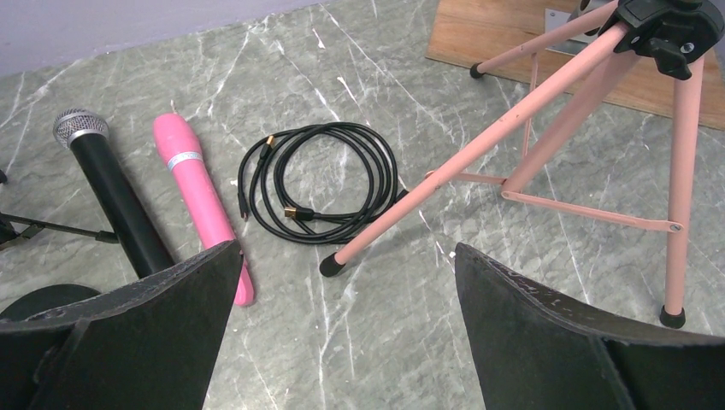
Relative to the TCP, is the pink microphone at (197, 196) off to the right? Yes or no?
no

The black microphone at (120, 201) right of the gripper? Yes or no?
no

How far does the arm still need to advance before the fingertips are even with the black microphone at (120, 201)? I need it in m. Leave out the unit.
0.157

